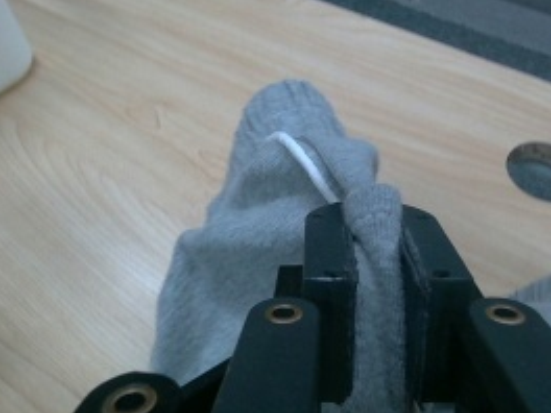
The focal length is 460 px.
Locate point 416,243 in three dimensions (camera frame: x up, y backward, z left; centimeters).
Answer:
(-0.7, -8.7, -2.8)

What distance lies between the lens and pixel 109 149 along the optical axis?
31.0 centimetres

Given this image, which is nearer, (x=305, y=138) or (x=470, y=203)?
(x=305, y=138)

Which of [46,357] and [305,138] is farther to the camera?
[46,357]

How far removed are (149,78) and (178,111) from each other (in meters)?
0.045

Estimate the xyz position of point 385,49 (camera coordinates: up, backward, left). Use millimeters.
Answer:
(124, -349, -86)

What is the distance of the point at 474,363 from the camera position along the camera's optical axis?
6.4 cm

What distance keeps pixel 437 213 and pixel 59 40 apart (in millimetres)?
327

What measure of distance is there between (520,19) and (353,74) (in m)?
1.283

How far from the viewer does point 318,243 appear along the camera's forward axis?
0.297ft

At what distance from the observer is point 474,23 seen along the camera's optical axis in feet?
4.311

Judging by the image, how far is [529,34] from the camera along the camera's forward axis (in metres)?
1.263

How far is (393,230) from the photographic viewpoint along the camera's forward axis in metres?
0.095

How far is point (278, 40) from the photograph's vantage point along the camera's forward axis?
0.364 meters

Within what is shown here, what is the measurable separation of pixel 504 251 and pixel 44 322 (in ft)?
0.806

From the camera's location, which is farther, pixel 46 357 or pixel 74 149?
pixel 74 149

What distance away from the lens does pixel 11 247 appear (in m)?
0.272
